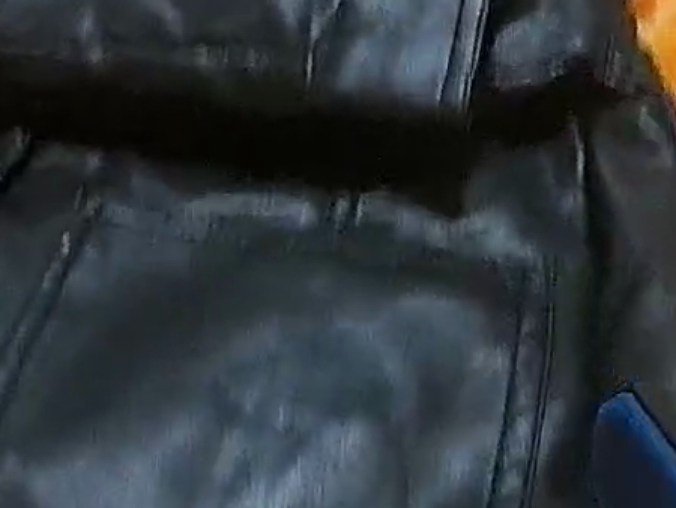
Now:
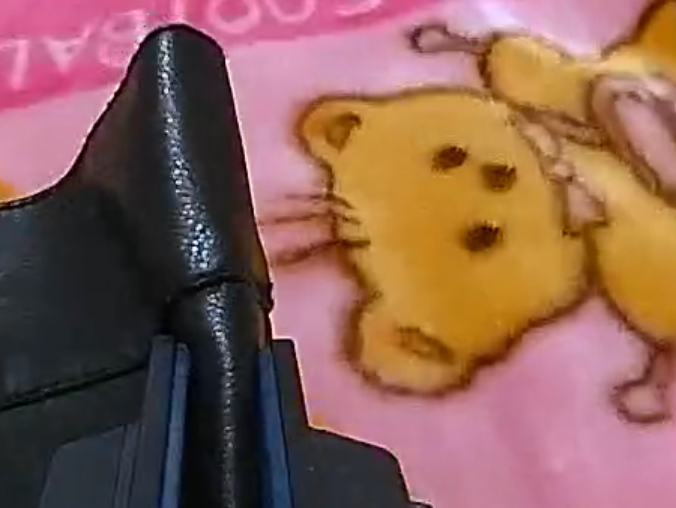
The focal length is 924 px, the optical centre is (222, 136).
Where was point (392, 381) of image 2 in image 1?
out of view
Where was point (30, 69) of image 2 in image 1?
out of view
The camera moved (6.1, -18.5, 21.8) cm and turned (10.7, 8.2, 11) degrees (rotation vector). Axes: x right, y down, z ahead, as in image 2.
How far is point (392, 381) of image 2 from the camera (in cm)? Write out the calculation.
In image 1: out of view, so can't triangulate
Depth ≈ 26.5 cm
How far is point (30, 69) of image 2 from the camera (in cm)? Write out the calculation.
In image 1: out of view, so can't triangulate
Depth ≈ 47.3 cm
